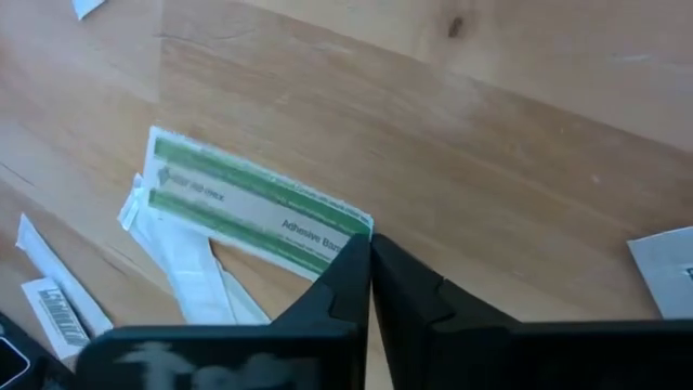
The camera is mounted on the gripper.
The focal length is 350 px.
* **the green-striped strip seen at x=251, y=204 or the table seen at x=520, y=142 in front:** the table
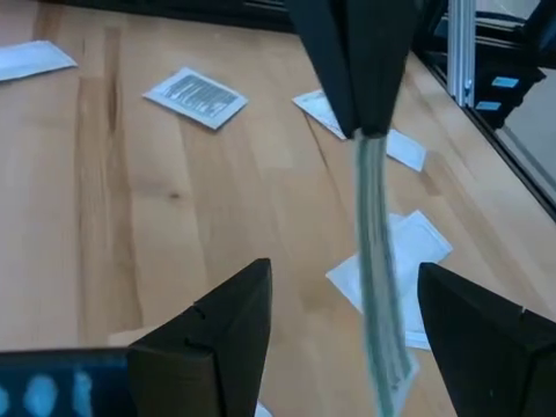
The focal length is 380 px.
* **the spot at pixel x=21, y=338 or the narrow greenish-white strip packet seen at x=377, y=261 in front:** the narrow greenish-white strip packet seen at x=377, y=261
